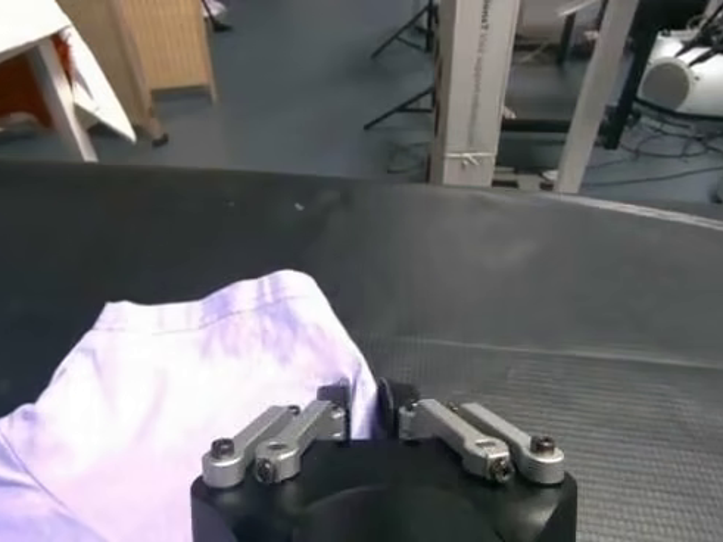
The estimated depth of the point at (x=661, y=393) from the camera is 22.7 centimeters.
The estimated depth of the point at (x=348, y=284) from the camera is 28.3 centimeters.
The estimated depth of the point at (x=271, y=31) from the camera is 338.9 centimeters.
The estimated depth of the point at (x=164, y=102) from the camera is 251.1 centimeters.
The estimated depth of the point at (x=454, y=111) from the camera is 102.4 centimeters.
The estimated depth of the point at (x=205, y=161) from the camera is 203.2 centimeters.
